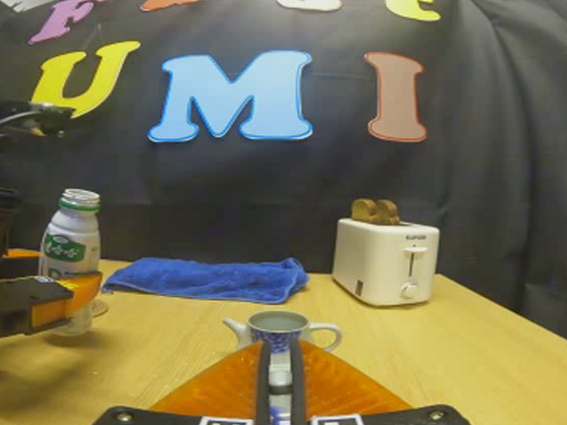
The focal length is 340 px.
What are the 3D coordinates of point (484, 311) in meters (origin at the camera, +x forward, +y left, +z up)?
(0.456, -0.335, -0.170)

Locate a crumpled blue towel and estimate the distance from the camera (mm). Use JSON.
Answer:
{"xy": [206, 280], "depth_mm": 541}

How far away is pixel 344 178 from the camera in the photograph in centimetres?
71.8

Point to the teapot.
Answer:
(280, 328)

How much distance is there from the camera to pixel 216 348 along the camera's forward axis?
336 mm

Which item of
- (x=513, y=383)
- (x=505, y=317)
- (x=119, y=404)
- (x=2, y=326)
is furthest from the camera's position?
(x=505, y=317)

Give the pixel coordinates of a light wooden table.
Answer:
(521, 381)

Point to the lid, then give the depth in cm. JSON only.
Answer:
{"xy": [278, 378], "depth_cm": 10.6}

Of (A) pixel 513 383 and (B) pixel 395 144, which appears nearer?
(A) pixel 513 383

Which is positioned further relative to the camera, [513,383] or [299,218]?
[299,218]

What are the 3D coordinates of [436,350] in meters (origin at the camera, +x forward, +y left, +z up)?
(0.327, -0.182, -0.172)

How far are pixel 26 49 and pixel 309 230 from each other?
108.8 cm

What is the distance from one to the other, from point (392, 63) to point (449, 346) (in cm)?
70.2

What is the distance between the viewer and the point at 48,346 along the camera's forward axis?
0.269 metres

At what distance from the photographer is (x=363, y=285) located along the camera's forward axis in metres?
0.522

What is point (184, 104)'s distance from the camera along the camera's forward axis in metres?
0.695

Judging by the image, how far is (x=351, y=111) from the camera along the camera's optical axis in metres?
0.706

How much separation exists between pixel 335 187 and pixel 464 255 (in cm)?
36.8

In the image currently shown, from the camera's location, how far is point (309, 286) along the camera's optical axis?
0.637 m

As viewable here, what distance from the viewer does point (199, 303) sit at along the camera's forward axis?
0.489 meters

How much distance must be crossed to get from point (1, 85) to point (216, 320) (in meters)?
1.024

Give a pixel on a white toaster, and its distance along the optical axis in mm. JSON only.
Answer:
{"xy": [385, 261], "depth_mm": 489}
